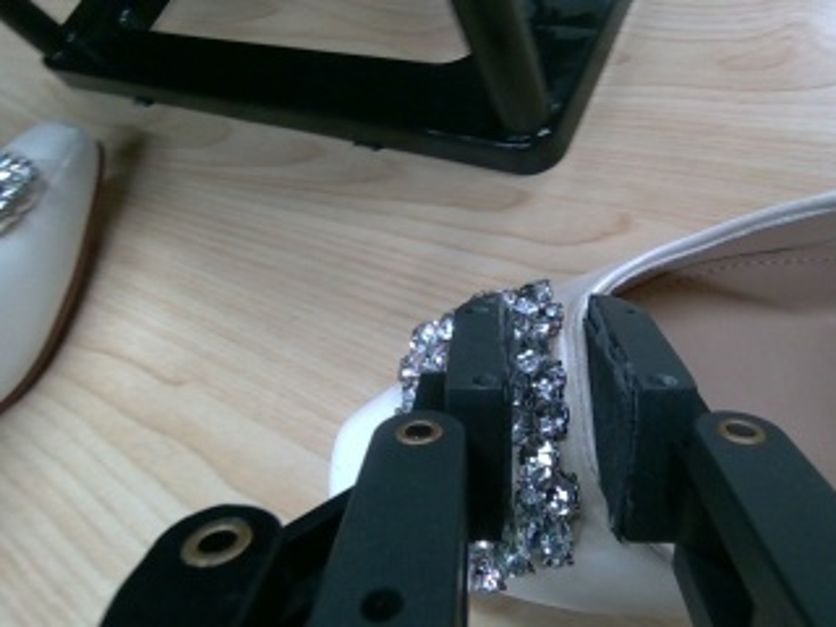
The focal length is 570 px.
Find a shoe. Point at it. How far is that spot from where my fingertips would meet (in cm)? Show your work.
Where the fingertips would meet: pixel (545, 346), depth ≈ 11.2 cm
Shoe: pixel (22, 186), depth ≈ 19.2 cm
Ahead = object depth - fingertip depth = 19.2 - 11.2 = 8.0 cm
Right of the fingertips ≈ -17.1 cm
Down from the fingertips ≈ -4.9 cm
Distance = √(ahead² + right² + down²) = √(8.0² + (-17.1)² + (-4.9)²) = 19.5 cm
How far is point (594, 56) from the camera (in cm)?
17.8
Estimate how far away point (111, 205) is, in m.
0.234
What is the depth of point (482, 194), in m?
0.181
